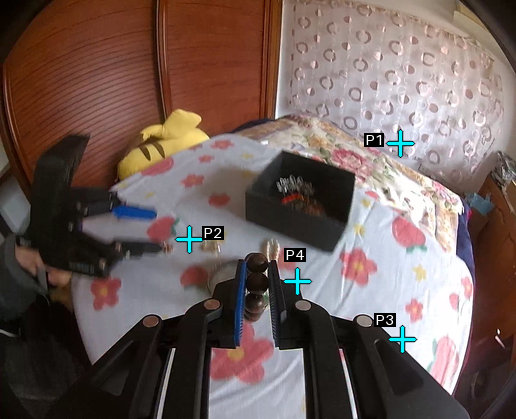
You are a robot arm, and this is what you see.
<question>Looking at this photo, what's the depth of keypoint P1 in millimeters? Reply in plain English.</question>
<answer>1462 mm or so.</answer>
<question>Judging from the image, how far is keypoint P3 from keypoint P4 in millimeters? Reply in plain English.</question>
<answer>Estimated: 158 mm.</answer>
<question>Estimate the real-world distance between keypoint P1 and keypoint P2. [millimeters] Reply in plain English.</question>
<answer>Best guess: 2052 mm.</answer>
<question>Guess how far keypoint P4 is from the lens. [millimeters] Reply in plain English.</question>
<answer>About 218 mm from the camera.</answer>
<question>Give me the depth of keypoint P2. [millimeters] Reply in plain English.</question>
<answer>Approximately 255 mm.</answer>
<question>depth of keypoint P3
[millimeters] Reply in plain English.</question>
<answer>154 mm, roughly.</answer>
